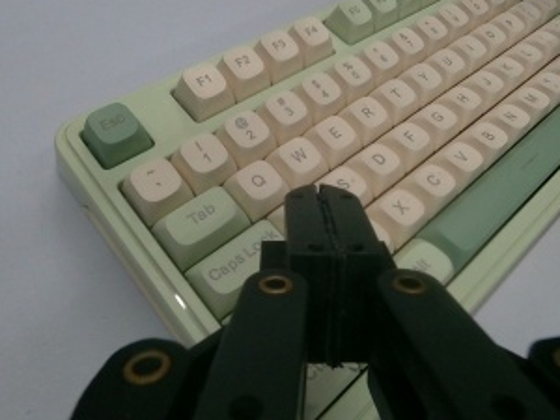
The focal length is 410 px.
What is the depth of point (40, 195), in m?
0.164
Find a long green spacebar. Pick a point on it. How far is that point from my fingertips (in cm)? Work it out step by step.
Where the fingertips would meet: pixel (309, 223), depth ~ 11.4 cm
Long green spacebar: pixel (471, 219), depth ~ 14.2 cm
Ahead = object depth - fingertip depth = 14.2 - 11.4 = 2.8 cm
Right of the fingertips ~ 6.0 cm
Down from the fingertips ~ 0.1 cm
Straight-line distance = sqrt(ahead**2 + right**2 + down**2) = sqrt(2.8**2 + 6.0**2 + 0.1**2) = 6.6 cm
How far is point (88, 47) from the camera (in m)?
0.216
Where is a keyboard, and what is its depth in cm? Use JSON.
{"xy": [448, 96], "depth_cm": 17.5}
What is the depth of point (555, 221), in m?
0.180
